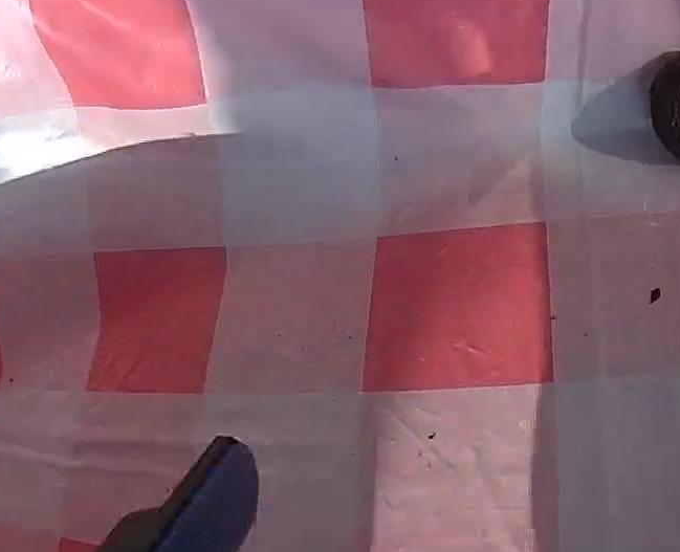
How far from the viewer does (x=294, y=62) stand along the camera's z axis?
0.659 ft

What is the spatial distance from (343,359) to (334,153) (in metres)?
0.071

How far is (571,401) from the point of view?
16.7cm

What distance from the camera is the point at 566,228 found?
195 millimetres

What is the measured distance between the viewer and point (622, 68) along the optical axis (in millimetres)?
187

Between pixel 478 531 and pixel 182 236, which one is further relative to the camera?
pixel 182 236

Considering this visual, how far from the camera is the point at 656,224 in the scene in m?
0.184

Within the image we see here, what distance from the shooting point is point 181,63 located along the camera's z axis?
8.01 inches

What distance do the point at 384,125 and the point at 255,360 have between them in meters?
0.089

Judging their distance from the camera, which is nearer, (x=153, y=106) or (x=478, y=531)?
(x=478, y=531)

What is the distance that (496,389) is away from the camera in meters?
0.177

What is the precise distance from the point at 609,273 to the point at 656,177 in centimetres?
4.1

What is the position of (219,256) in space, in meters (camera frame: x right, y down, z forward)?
(-0.045, -0.007, 0.237)

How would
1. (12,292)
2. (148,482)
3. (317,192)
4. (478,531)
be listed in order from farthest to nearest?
(12,292), (317,192), (148,482), (478,531)

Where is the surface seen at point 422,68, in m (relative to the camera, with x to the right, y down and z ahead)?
(0.024, -0.066, 0.198)

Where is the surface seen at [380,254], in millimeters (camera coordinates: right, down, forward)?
(14, -7, 215)

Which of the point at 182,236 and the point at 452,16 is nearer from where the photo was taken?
the point at 452,16

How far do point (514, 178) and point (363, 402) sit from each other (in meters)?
0.090

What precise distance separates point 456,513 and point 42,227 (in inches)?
7.48

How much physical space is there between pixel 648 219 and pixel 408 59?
92mm

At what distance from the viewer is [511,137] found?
0.210m

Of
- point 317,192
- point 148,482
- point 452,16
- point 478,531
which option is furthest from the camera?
point 317,192

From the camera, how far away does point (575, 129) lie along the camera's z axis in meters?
0.206
